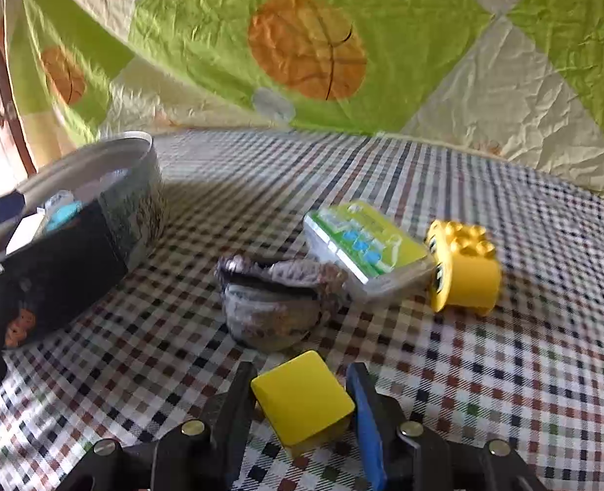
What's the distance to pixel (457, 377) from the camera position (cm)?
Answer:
Estimated at 13 centimeters.
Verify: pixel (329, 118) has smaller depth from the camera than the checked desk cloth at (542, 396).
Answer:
no
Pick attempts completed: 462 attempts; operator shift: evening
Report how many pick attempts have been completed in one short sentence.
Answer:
462 pick attempts have been completed.
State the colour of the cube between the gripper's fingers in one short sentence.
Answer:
The cube is yellow.
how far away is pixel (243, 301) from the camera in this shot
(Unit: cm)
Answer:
Roughly 14 centimeters from the viewpoint.
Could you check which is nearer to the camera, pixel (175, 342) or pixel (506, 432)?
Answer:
Pixel (506, 432) is closer to the camera.
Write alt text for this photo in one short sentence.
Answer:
A gripper is at a yellow cube on a checked tablecloth, with a small pouch, a plastic box and a yellow toy brick behind it.
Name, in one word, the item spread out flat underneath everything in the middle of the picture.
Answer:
Tablecloth
